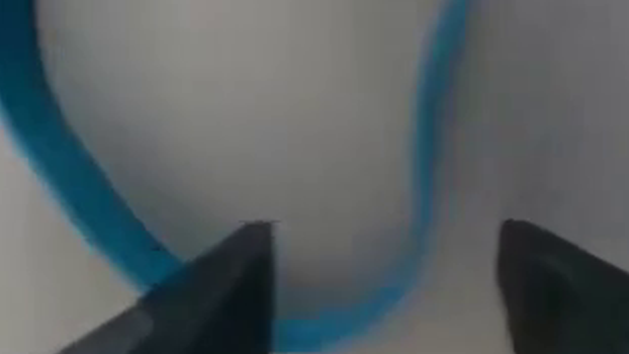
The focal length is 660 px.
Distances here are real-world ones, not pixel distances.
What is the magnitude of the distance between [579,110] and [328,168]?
4.5 centimetres

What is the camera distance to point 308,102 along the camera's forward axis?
0.119m

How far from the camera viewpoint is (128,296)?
0.437 feet

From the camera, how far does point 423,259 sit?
0.122 metres

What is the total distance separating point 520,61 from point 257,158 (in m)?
0.050

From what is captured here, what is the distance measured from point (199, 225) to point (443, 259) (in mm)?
47

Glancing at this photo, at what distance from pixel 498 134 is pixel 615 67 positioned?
2.2cm

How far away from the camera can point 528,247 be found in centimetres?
9.4

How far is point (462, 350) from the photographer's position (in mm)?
124

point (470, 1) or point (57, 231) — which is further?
point (57, 231)

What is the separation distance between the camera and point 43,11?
0.124 meters

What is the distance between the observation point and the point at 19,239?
134mm

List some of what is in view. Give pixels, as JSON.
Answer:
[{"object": "blue bands", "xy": [9, 33]}]

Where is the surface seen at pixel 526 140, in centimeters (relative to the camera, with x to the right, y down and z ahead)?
(3.7, -0.6, 11.4)

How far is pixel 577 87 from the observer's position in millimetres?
111

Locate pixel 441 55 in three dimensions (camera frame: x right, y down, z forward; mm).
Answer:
(22, -21, 112)

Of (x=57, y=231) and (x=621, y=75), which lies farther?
(x=57, y=231)
